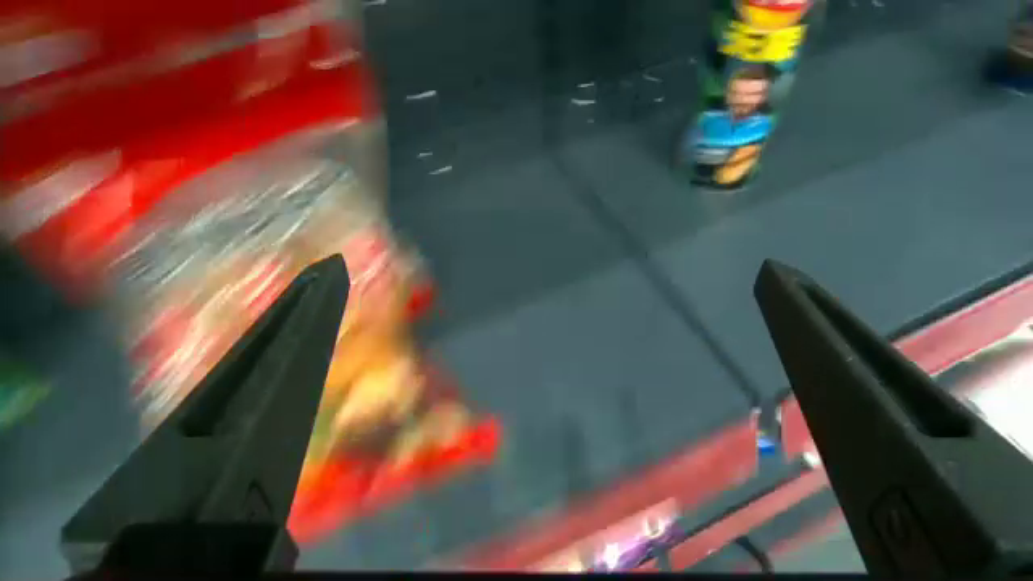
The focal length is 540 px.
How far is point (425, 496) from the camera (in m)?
0.31
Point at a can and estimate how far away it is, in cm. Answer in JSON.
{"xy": [762, 26], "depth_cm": 33.0}
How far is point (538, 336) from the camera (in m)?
0.37
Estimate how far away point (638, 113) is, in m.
0.50
